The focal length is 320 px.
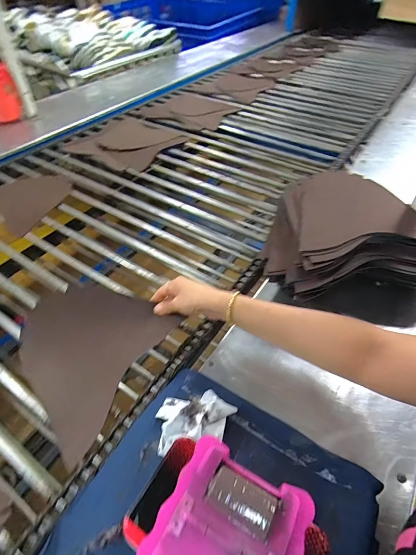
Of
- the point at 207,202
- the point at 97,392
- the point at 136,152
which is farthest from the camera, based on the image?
the point at 136,152

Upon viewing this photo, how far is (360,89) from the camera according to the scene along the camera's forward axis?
1344mm

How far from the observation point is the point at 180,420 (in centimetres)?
38.1

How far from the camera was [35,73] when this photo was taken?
59.40 inches

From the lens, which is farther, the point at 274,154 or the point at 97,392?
the point at 274,154

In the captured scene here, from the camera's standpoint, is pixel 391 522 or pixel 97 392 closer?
pixel 391 522

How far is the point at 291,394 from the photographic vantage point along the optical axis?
1.536 ft

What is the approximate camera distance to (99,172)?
2.993 ft

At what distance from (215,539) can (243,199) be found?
2.272ft

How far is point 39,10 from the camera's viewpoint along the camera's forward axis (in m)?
1.75

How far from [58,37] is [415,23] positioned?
1860 mm

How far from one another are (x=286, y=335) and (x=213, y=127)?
0.91 m

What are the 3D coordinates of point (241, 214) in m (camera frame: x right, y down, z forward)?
(0.082, -0.153, 0.781)

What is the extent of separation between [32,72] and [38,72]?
0.093ft

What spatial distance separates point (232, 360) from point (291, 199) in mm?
324

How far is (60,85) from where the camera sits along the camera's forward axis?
1.50m

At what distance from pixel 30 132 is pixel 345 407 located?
1.35m

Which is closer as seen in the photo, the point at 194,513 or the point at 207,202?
the point at 194,513

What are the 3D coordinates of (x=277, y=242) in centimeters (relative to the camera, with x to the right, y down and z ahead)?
(12.1, -6.0, 55.3)

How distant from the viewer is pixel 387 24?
6.464 ft

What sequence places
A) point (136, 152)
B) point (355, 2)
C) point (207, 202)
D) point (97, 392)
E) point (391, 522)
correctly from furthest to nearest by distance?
point (355, 2) > point (136, 152) > point (207, 202) > point (97, 392) > point (391, 522)

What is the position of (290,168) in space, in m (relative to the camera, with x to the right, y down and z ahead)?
(0.243, -0.320, 0.940)

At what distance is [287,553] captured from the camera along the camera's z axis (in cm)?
23.8
